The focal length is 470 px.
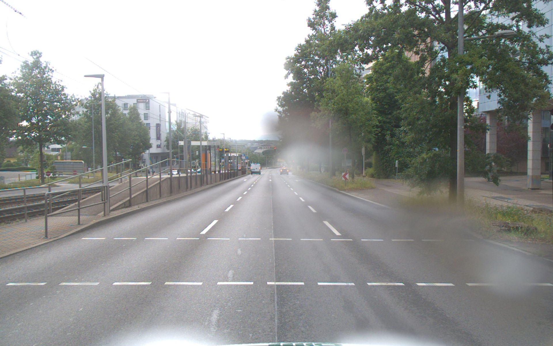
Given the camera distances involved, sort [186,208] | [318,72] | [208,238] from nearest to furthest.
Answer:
[208,238]
[186,208]
[318,72]

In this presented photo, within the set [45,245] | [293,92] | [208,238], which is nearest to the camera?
[45,245]

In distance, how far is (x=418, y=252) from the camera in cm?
896

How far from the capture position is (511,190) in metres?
34.2

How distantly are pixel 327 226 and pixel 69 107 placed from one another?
49.1 meters

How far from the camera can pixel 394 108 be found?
48.8 meters

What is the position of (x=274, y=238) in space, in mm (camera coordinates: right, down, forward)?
(-136, 1471, 10569)

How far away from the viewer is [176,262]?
775cm

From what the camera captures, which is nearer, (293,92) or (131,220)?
(131,220)

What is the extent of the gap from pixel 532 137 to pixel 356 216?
5867 mm

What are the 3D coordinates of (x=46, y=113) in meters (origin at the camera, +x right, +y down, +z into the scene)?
(-25.21, -5.78, 50.02)

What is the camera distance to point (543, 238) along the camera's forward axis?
10919mm

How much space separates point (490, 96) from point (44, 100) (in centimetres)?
4645

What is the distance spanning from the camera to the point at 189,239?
10.3 meters

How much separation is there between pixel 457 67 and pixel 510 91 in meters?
1.58

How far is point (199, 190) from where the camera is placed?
3020 centimetres

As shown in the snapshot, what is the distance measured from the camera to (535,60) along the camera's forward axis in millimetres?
16191

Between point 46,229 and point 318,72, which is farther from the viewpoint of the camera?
point 318,72

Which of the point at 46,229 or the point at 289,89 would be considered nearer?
the point at 46,229

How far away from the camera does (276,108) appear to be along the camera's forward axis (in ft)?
157

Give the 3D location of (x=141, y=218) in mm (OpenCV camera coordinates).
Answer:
(-4355, 1431, 14522)

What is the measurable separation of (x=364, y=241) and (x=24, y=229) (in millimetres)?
8346

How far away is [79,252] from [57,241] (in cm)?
151
